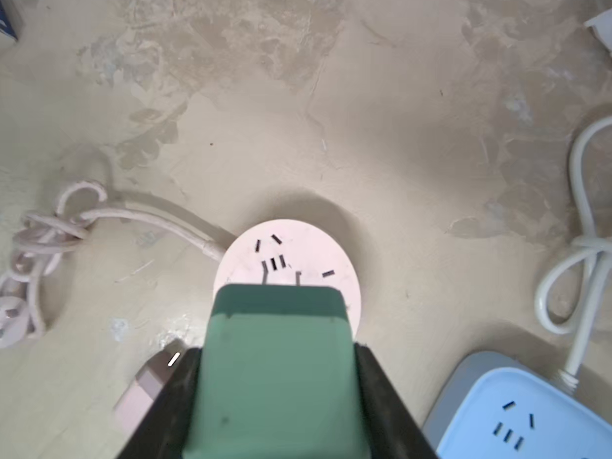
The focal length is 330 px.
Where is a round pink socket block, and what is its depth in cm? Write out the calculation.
Position in the image: (286, 253)
Edge pixels: (229, 247), (359, 290)
Size in the image = √((359 − 229)² + (290 − 247)²) = 137 px
Actual size ≈ 9.1 cm
Distance = focal length × actual size / size in the image = 330 × 9.1 / 137 = 21.9 cm
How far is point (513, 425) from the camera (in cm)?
19.5
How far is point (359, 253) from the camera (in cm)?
24.6
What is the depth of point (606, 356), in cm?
21.7
